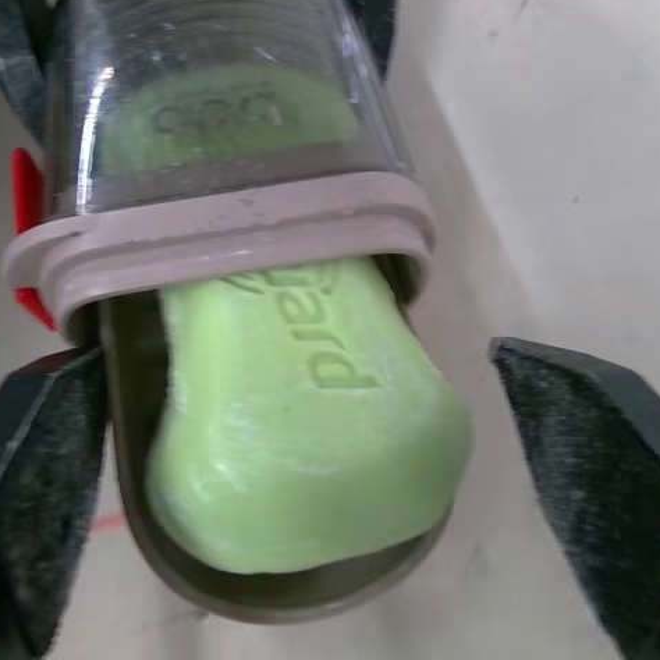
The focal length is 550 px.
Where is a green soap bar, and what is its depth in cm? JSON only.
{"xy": [304, 411], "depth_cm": 7.3}
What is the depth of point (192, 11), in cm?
9.2
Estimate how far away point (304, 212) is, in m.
0.078
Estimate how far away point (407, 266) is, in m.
0.089
